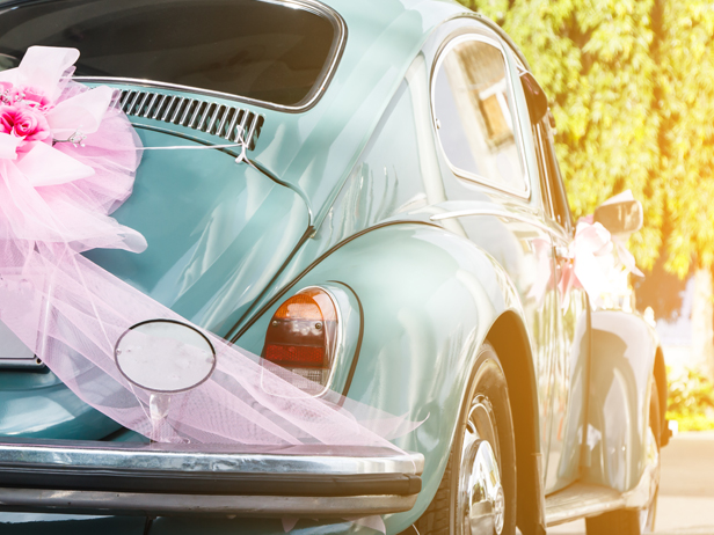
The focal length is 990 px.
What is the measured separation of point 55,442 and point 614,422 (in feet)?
8.54

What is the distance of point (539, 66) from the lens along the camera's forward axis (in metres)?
13.9

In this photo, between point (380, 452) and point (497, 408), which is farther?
point (497, 408)

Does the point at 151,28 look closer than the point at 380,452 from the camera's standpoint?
No

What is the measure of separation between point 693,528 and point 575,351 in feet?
7.05

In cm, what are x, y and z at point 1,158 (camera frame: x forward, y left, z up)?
(219, 79, 24)

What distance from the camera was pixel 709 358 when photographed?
52.7 feet

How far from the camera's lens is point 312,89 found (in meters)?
2.67

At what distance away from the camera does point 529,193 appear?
12.2 ft

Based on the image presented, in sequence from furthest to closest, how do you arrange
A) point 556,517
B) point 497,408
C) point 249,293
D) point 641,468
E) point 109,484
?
point 641,468
point 556,517
point 497,408
point 249,293
point 109,484

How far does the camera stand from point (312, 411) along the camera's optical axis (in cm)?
204

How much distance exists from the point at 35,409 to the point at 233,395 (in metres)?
0.45

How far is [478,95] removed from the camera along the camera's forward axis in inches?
136

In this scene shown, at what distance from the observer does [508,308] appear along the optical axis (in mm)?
2698

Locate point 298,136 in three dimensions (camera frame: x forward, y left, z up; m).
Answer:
(2.51, 0.15, 0.33)

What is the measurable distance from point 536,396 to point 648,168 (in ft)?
39.3

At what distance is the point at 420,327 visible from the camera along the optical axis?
2234mm

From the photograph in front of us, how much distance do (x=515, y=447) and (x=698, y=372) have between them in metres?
14.0

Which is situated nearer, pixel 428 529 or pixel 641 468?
pixel 428 529

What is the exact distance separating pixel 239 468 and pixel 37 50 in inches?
49.1

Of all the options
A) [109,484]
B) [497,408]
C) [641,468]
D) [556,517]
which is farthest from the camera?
[641,468]

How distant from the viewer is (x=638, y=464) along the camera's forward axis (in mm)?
3955

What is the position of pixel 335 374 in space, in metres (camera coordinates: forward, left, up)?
(2.10, 0.05, -0.23)
